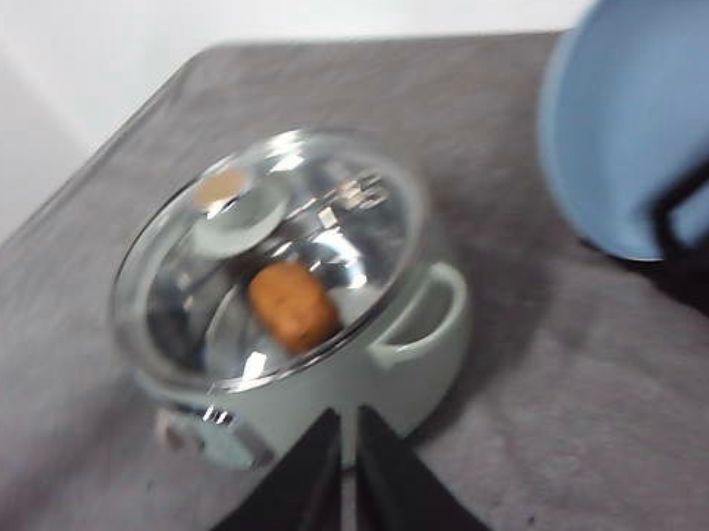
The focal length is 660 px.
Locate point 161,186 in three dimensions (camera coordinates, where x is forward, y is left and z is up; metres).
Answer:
(0.844, 0.246, 0.101)

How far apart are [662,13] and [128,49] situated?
1.02 m

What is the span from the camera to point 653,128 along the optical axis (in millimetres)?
474

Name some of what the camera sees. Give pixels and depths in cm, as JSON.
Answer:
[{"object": "potato", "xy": [291, 306], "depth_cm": 47.1}]

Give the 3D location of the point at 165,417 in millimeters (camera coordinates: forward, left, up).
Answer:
(437, 125, -100)

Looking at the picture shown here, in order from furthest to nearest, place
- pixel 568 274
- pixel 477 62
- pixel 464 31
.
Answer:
pixel 464 31 > pixel 477 62 > pixel 568 274

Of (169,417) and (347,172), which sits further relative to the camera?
(347,172)

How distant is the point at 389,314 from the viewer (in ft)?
1.29

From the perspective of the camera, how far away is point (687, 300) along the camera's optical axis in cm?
46.8

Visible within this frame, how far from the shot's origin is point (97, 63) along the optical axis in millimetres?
1321

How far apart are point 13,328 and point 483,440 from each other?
0.56m

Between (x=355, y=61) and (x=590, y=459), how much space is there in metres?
0.62

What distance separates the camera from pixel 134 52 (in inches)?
48.05

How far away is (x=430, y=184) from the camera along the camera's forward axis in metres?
0.66

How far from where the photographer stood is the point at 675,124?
477mm

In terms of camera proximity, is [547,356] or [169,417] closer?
[169,417]

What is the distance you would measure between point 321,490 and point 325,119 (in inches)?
29.33

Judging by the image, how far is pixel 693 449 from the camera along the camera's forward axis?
0.41 metres
